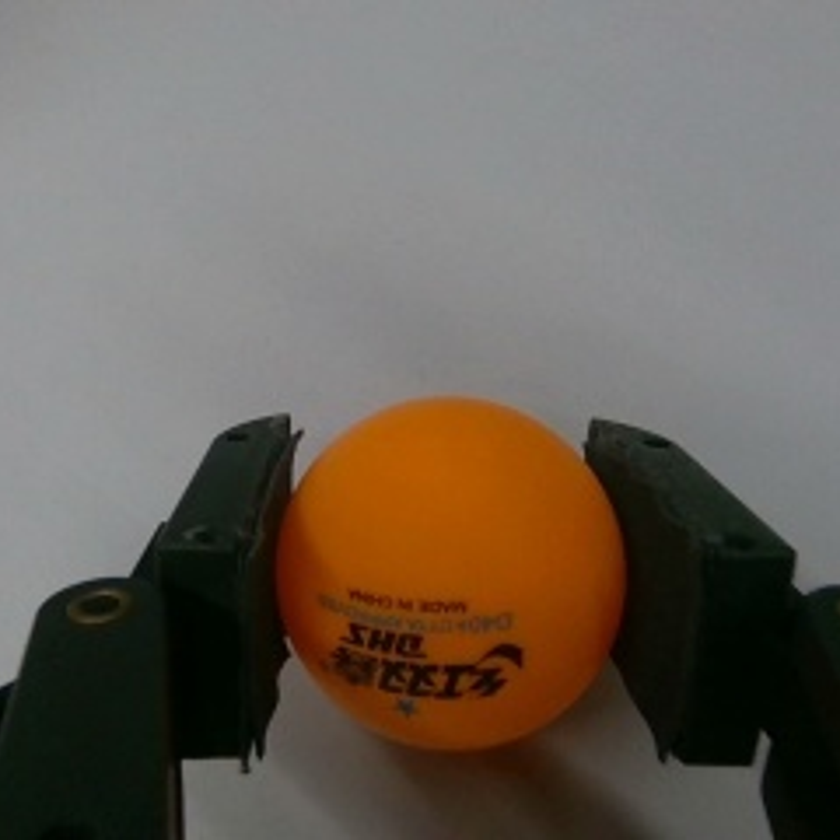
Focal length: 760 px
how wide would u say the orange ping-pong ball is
1.3 inches
